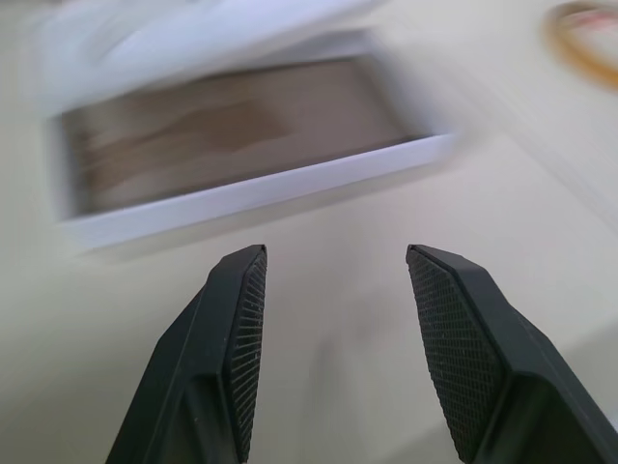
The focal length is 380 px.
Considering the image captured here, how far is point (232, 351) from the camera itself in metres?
0.062

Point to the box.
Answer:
(242, 127)

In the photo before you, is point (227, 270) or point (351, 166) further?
point (351, 166)

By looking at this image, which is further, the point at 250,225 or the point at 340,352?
the point at 250,225

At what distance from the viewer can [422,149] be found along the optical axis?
0.209 metres

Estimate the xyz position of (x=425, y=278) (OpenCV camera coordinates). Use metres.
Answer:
(0.029, 0.011, 0.091)

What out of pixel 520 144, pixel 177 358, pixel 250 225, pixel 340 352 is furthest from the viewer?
pixel 520 144

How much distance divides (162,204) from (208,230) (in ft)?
0.078

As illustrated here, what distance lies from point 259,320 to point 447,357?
4.0 centimetres

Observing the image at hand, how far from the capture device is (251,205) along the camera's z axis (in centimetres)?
17.2

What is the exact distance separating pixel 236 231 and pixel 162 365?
0.106 meters

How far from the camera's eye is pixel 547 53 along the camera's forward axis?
11.65 inches

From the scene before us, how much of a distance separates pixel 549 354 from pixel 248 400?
2.06 inches

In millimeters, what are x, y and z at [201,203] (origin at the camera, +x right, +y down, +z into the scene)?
(-46, -13, 169)

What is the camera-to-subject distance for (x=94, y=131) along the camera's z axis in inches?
7.12

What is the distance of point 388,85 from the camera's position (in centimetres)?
23.7

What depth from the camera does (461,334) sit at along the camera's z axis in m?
0.070

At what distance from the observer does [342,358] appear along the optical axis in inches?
4.38
